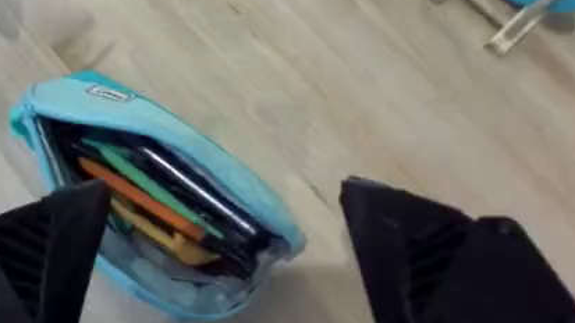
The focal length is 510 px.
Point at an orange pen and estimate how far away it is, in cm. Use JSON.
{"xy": [137, 197], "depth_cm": 37.7}
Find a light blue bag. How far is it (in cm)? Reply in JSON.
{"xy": [84, 99], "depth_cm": 37.6}
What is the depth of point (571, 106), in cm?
41.0
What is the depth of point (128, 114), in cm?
37.3
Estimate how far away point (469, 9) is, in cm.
43.3
